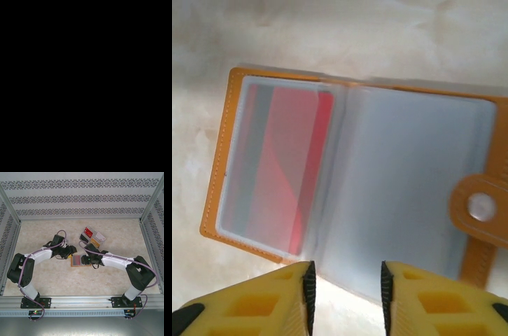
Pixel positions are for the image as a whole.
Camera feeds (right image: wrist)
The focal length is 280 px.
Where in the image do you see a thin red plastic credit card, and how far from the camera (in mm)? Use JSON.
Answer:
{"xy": [292, 169], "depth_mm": 145}

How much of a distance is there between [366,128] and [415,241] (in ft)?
0.182

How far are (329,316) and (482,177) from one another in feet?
0.351

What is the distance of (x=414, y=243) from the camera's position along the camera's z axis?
116mm

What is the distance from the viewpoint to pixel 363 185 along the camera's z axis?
128 millimetres

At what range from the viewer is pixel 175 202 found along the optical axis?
0.186m

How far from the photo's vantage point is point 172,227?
0.610 ft

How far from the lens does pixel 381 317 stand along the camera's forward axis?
5.44 inches

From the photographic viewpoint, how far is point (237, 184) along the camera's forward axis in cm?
15.5

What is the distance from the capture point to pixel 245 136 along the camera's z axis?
15.4 cm

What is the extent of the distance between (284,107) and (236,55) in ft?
0.185

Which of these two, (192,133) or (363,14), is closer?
(363,14)

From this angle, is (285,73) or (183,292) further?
(183,292)

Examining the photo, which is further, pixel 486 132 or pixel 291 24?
pixel 291 24

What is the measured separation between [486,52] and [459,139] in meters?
0.046

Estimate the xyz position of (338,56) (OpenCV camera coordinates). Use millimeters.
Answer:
(-1, -60, 150)

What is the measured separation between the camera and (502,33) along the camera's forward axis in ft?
0.407

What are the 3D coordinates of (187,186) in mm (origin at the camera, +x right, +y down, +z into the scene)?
(-101, 12, 183)
